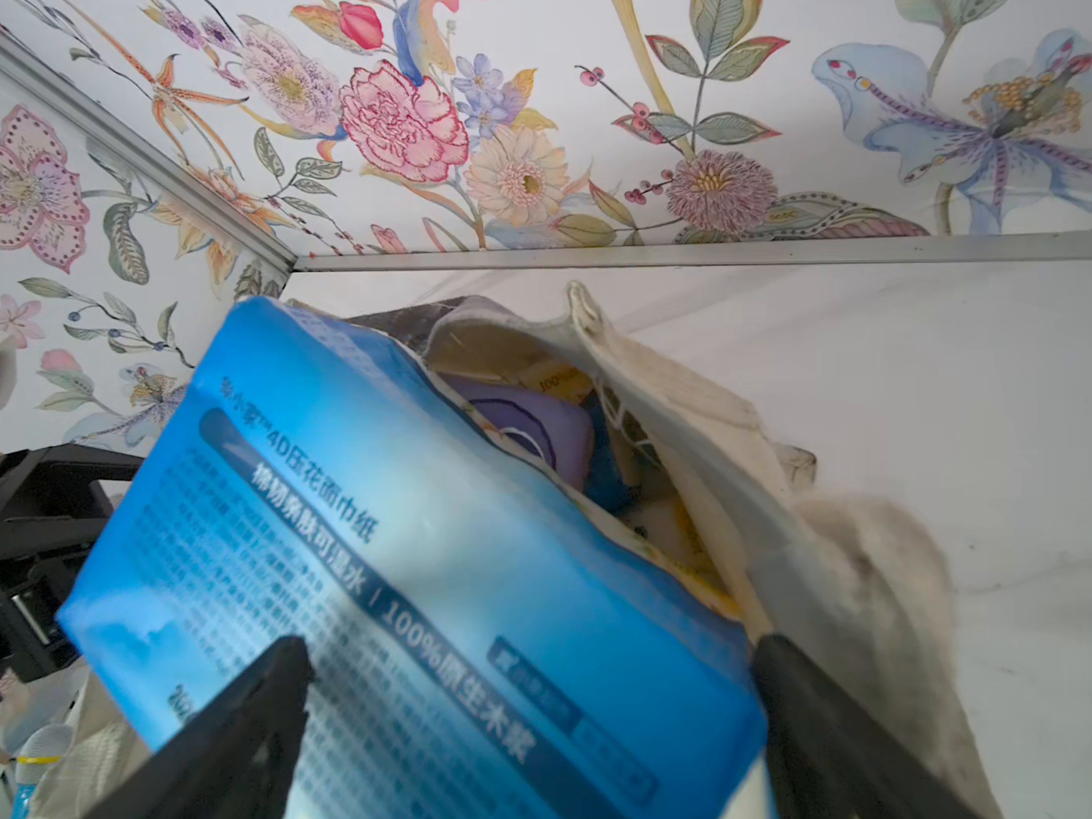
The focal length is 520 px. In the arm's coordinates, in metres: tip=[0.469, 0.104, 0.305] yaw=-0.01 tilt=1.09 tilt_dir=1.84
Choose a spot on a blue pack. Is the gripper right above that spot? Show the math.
Blue pack: pixel (537, 709)
Spot straight below the gripper: (531, 670)
Error right in the picture ≈ 0.004 m
Error up in the picture ≈ -0.006 m
Picture right, in the arm's axes = (cos(yaw), sin(yaw)) = (cos(-0.01), sin(-0.01)) = (1.000, -0.010)
Picture up, in the arm's axes = (-sin(yaw), cos(yaw)) = (0.010, 1.000)
Move = error right * picture right + error up * picture up = 0.004 * (1.000, -0.010) + (-0.006) * (0.010, 1.000) = (0.004, -0.006) m
Goal = tip + move = (0.469, 0.104) + (0.004, -0.006) = (0.473, 0.098) m
Distance to move = sqrt(0.004^2 + (-0.006)^2) = 0.007 m
Lined up (within 0.02 m)? 0.007 < 0.02, so yes
